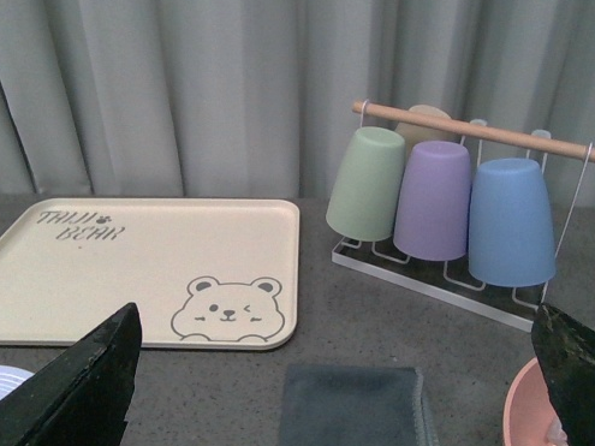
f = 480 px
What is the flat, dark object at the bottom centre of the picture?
A folded grey cloth
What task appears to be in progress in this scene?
Tidying or arranging kitchenware
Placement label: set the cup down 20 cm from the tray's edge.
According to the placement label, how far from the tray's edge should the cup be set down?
The cup should be set down 20 cm from the tray's edge.
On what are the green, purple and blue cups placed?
On a drying rack
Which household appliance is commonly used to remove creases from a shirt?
A clothes iron
In this picture, how far from the camera is the grey cloth seen at (355, 426), in m? A rough figure will do.
0.38 m.
